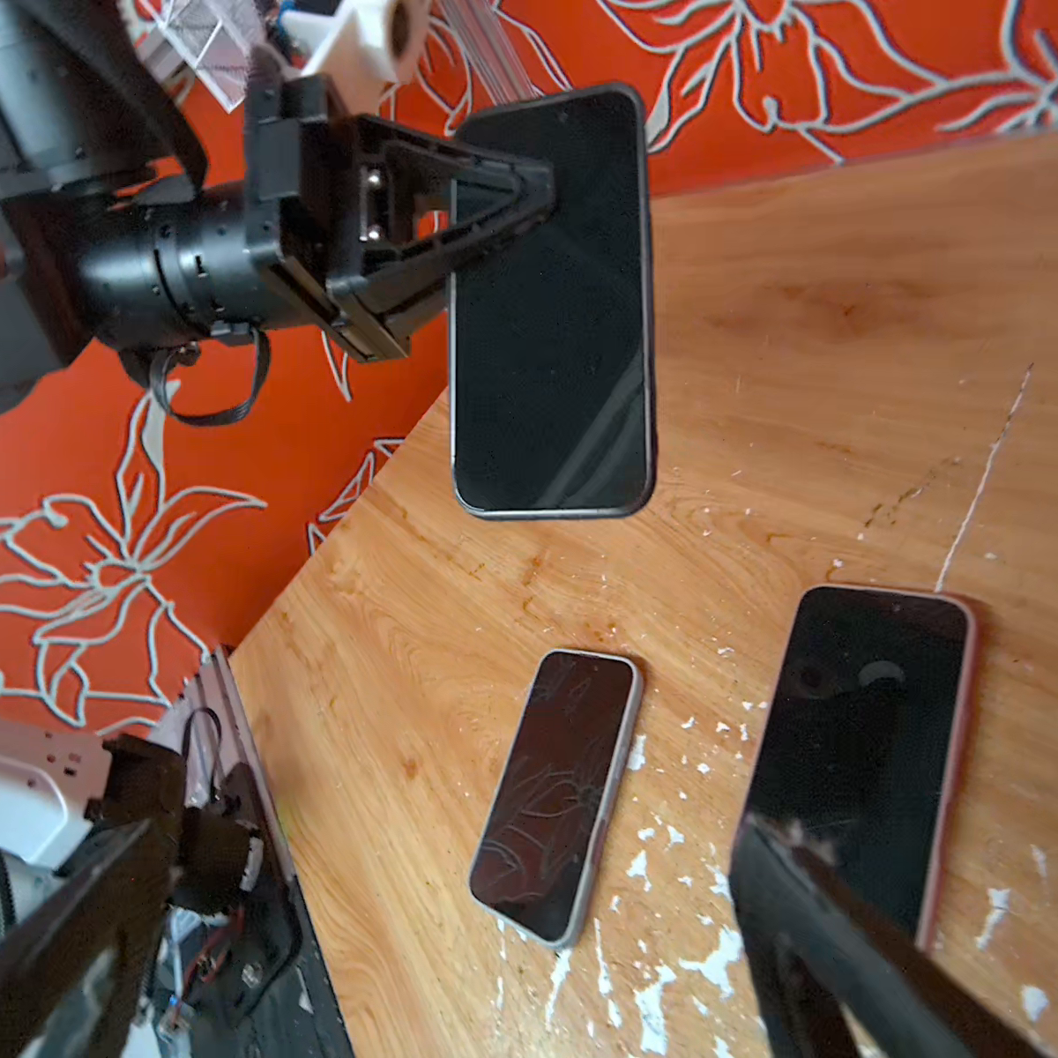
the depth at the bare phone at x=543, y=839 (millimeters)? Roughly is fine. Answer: 335
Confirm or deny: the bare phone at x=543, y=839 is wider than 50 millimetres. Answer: Yes.
